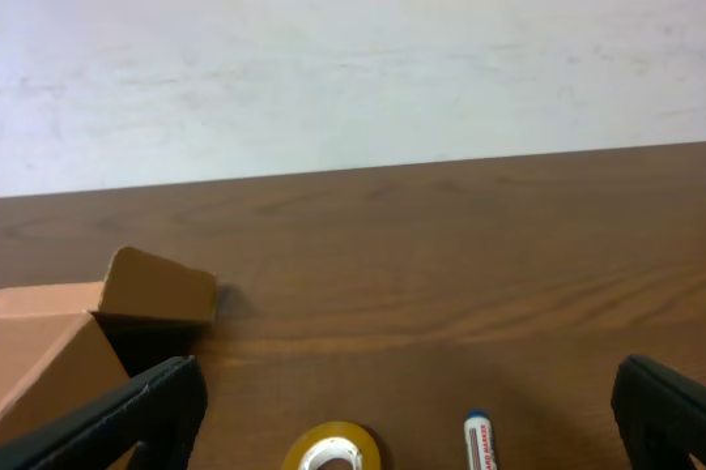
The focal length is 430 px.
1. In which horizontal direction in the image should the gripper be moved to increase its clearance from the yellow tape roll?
Right.
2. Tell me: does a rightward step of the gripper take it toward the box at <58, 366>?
No.
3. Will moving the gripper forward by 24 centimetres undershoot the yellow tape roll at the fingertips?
No.
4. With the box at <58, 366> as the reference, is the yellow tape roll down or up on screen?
Down.
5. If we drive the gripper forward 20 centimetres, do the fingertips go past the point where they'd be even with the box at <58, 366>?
Yes.
